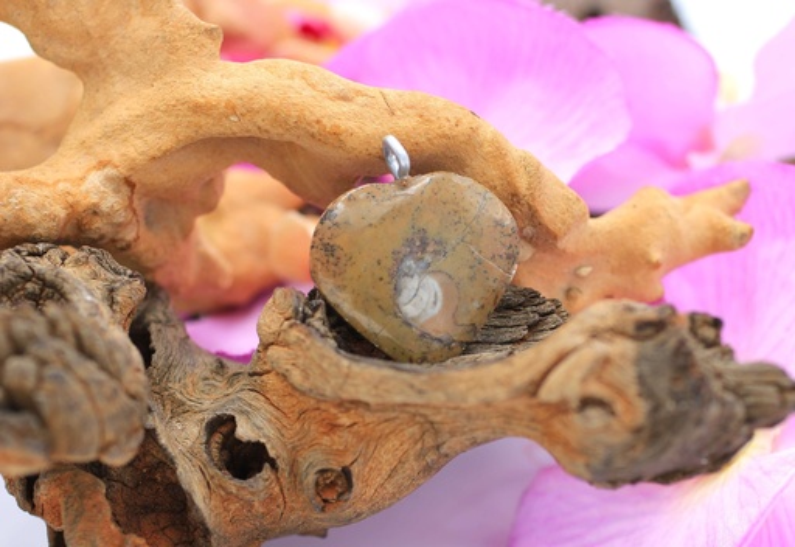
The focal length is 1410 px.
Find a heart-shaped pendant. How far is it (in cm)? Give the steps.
Position in the image: (416, 261)
Endpoints: (312, 274), (517, 250)
Size in the image = sqrt((517 - 312)^2 + (274 - 250)^2) = 206 px
Real size: about 2.4 cm
Depth = focal length * real size / size in the image = 1410 * 2.4 / 206 = 16.4 cm
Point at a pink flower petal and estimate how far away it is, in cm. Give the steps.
Position in the image: (652, 106)
Endpoints: (624, 199), (668, 25)
Size in the image = sqrt((668 - 624)^2 + (199 - 25)^2) = 179 px
Real size: about 3.2 cm
Depth = focal length * real size / size in the image = 1410 * 3.2 / 179 = 25.2 cm
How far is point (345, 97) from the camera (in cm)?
17.2
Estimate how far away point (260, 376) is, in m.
0.165
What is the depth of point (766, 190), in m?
0.213
